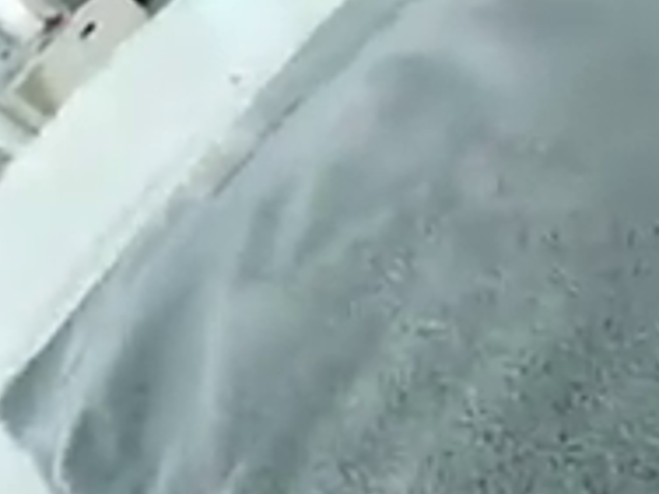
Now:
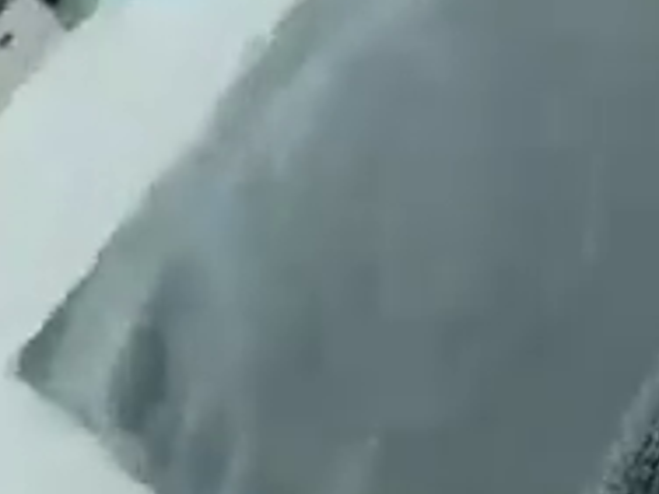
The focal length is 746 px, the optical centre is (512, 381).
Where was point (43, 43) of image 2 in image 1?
[123, 37]
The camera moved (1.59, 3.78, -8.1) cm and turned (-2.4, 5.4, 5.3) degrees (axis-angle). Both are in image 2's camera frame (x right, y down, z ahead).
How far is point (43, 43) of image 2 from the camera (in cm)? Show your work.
Match in image 1: (123, 37)
Lens distortion: too large to triangulate
Depth ≈ 204.8 cm
